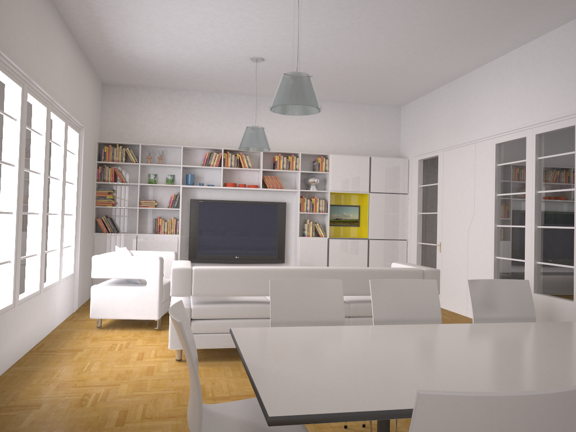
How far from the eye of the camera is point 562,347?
7.86ft

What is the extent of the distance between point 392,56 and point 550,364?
17.1 ft

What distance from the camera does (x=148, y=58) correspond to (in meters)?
6.96

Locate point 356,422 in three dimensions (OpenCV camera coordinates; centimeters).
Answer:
(44, 141, 324)

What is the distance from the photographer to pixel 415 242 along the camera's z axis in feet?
28.4

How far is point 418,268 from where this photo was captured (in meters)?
4.97

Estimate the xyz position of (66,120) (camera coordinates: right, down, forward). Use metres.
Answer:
(-2.62, -1.01, 5.90)

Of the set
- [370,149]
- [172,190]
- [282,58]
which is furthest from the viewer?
[370,149]

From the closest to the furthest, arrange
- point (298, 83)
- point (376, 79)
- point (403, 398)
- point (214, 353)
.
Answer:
point (403, 398) → point (298, 83) → point (214, 353) → point (376, 79)

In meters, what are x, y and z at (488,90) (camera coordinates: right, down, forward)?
(2.71, -1.56, 6.73)

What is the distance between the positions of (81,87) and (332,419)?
20.7 feet

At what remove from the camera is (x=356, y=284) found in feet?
15.7

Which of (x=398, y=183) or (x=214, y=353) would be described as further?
(x=398, y=183)

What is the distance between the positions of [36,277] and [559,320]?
5.47m

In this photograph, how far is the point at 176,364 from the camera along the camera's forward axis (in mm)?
4413

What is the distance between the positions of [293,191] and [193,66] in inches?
107

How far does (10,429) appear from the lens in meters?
2.99

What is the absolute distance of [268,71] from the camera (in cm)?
742

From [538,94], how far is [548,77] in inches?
8.9

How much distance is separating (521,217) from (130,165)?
5899 mm

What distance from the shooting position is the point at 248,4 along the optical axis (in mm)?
5108

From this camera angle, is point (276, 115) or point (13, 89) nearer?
point (13, 89)

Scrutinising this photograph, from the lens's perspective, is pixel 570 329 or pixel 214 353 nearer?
pixel 570 329
